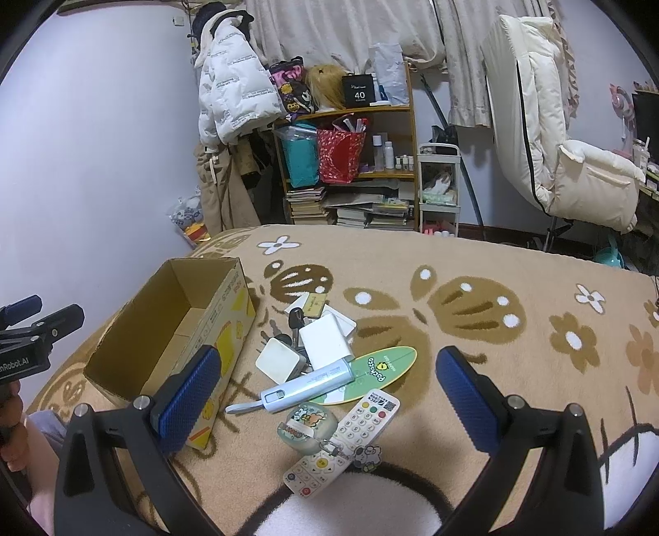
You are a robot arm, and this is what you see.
(1) Say the depth of the spot at pixel (195,278). Report lengths in cm. Roughly is fine.
Solution: 37 cm
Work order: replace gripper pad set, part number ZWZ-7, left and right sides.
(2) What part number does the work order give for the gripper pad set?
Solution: The part number given is ZWZ-7.
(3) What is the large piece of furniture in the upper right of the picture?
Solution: It is a cream-coloured padded office chair.
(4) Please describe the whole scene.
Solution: A gripper with blue pads reaches over a tan blanket with flower patterns, where a pile of small items including a remote control lies next to an open box. Behind it are a wooden shelf full of belongings, a white puffy jacket hanging up, pale curtains and a padded chair.
(5) the depth at the green oval card at (371,373)? Report lengths in cm. Roughly is fine.
Solution: 29 cm
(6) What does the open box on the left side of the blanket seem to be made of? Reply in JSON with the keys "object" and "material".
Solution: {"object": "open box", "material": "cardboard"}
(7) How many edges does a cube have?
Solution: A cube has 12 edges.
